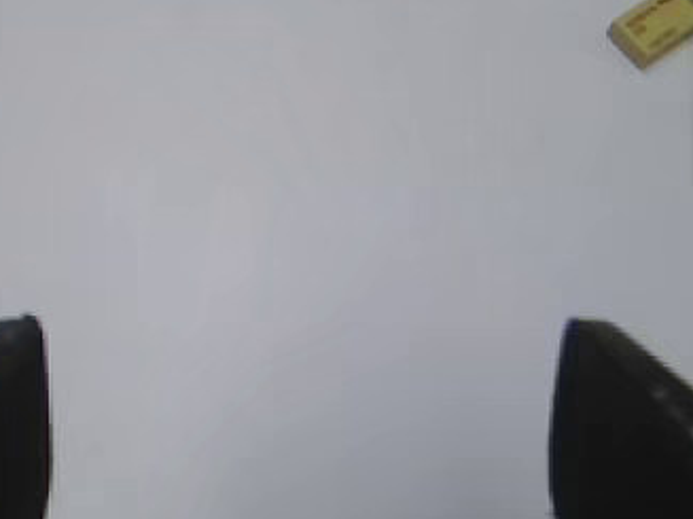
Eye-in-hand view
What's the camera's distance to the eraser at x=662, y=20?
Maybe 42.1 cm.
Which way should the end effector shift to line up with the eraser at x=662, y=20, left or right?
The answer is right.
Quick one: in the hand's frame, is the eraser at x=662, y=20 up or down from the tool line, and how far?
Move the gripper 4.2 cm down.
